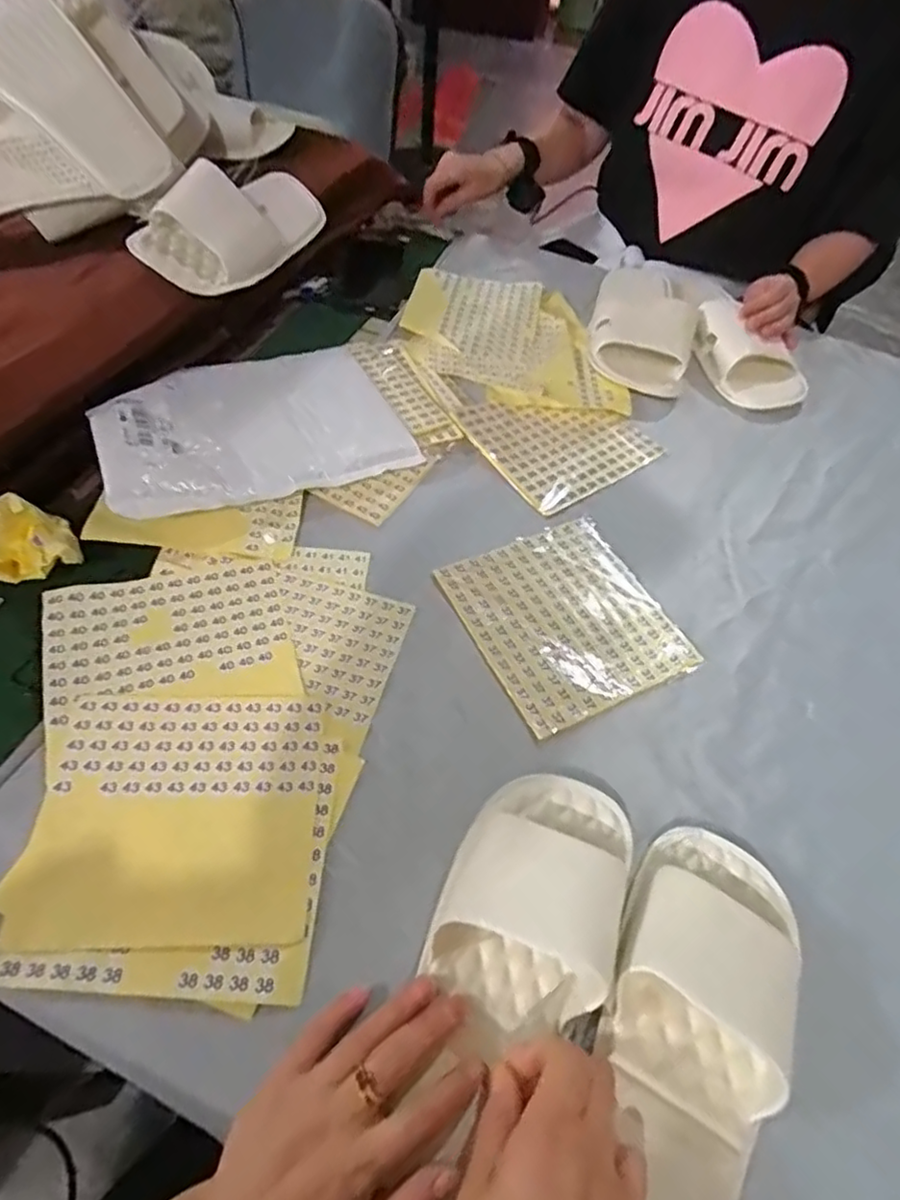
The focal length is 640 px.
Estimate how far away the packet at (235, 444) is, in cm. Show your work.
Edge pixels: (101, 477), (398, 417)
Physical span parallel to the image plane ≈ 28.0 cm
Span in the image = sqrt((398 - 101)^2 + (477 - 417)^2) = 303 px
Depth = focal length * physical span / span in the image = 640 * 28.0 / 303 = 59.1 cm
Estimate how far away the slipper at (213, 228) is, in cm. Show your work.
Edge pixels: (286, 173), (176, 287)
Physical span parallel to the image plane ≈ 15.8 cm
Span in the image = sqrt((286 - 176)^2 + (287 - 173)^2) = 158 px
Depth = focal length * physical span / span in the image = 640 * 15.8 / 158 = 64.0 cm
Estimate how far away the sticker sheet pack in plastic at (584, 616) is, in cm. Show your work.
Edge pixels: (516, 538), (621, 704)
Physical span parallel to the image plane ≈ 16.0 cm
Span in the image = sqrt((621 - 516)^2 + (704 - 538)^2) = 196 px
Depth = focal length * physical span / span in the image = 640 * 16.0 / 196 = 52.2 cm
